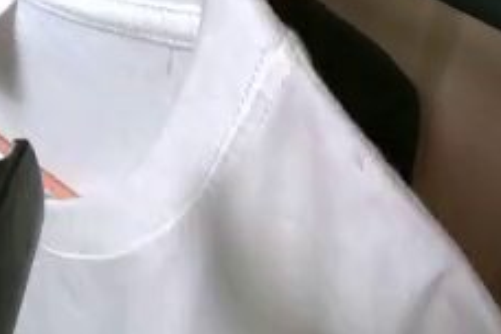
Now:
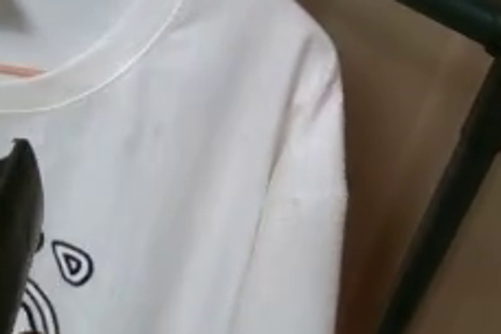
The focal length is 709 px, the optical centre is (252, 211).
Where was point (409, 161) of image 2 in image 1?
out of view
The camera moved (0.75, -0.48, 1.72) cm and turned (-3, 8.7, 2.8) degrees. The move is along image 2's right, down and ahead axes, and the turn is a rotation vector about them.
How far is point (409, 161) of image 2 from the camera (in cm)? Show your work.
Same point in image 1: out of view, so can't triangulate
Depth by eye ≈ 73.6 cm
